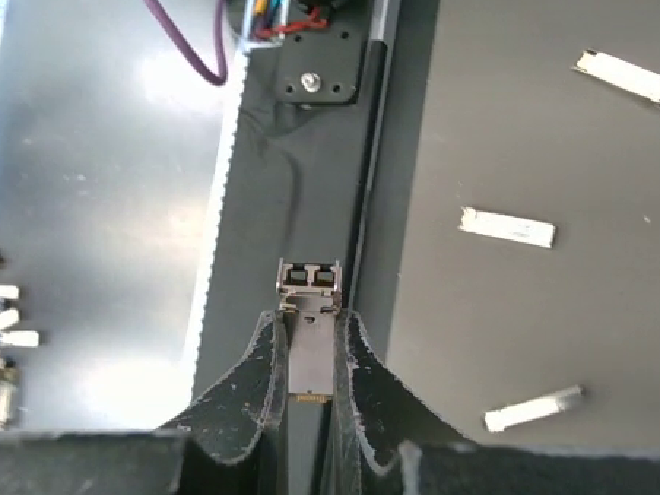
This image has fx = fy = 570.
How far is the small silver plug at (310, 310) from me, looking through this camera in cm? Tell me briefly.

Roughly 13.3cm.

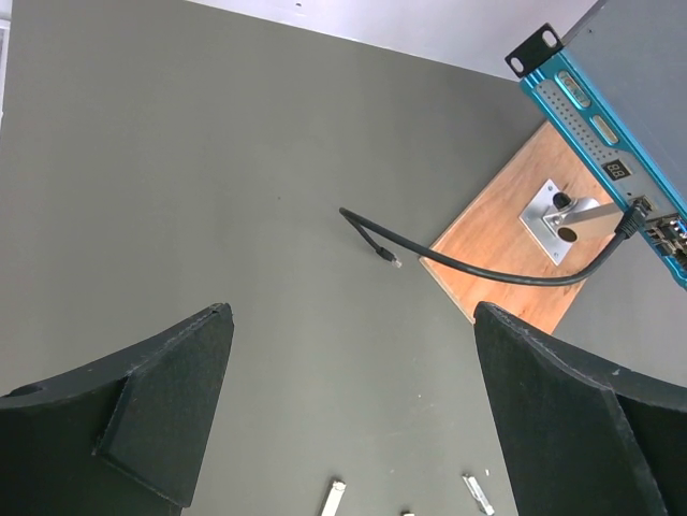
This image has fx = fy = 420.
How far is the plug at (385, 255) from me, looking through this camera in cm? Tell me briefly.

Roughly 51.2cm.

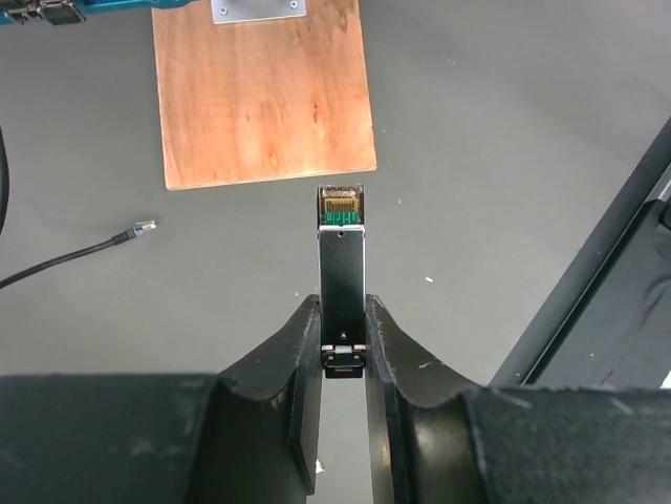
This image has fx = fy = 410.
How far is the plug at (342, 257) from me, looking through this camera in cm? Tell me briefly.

Roughly 12.4cm.

